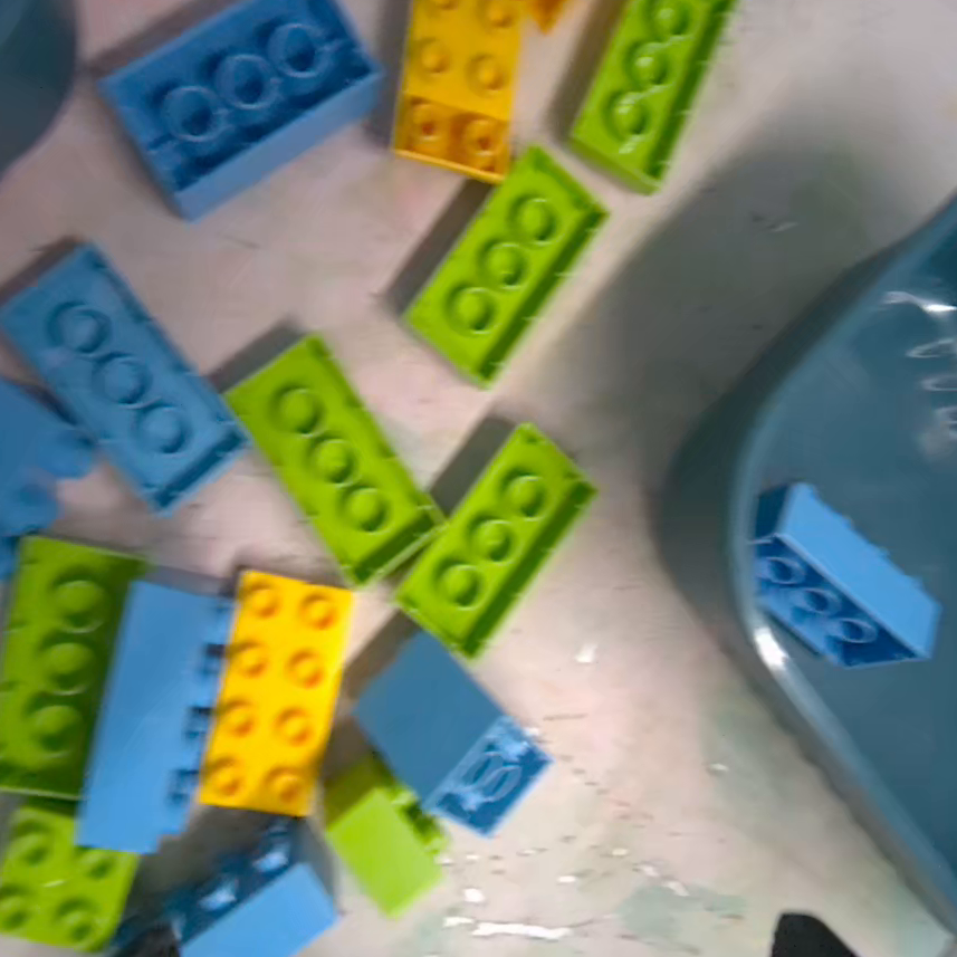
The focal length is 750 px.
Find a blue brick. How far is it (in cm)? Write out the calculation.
Location: (268, 77)
Endpoints: (140, 155), (351, 28)
Size in the image = √((351 - 140)² + (155 - 28)²) = 246 px
Physical size ≈ 6.4 cm
Depth = focal length × physical size / size in the image = 750 × 6.4 / 246 = 19.5 cm
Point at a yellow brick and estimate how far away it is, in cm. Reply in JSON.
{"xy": [275, 691], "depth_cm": 21.7}
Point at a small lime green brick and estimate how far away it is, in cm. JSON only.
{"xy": [386, 840], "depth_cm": 20.5}
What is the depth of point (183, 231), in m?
0.21
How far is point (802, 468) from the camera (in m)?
0.25
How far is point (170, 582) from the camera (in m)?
0.20
